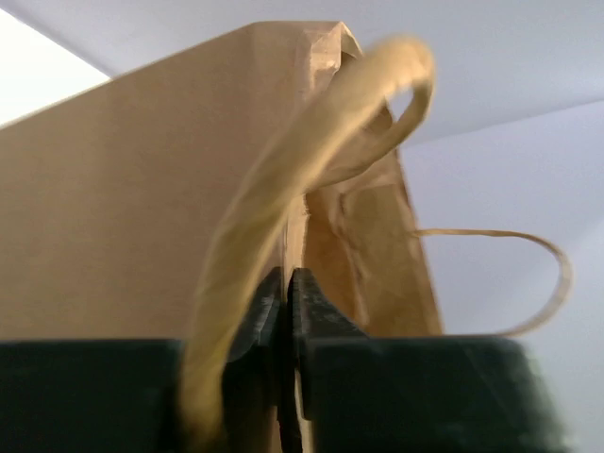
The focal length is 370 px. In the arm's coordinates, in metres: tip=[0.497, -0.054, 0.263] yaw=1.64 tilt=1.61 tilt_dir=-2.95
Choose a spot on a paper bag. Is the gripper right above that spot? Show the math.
Paper bag: at (120, 176)
Spot straight below the gripper: (159, 302)
Offset right in the image ≈ -0.037 m
Offset up in the image ≈ 0.053 m
Image right, in the arm's axes = (cos(yaw), sin(yaw)) = (cos(1.64), sin(1.64)) = (-0.069, 0.998)
Image up, in the arm's axes = (-sin(yaw), cos(yaw)) = (-0.998, -0.069)
Move = offset right × image right + offset up × image up = -0.037 × (-0.069, 0.998) + 0.053 × (-0.998, -0.069) = (-0.050, -0.041) m
Goal = tip + move = (0.497, -0.054) + (-0.050, -0.041) = (0.447, -0.095) m
Length of the move = √((-0.050)² + (-0.041)²) = 0.065 m
Lined up (within 0.02 m)? 0.065 ≥ 0.02, so no
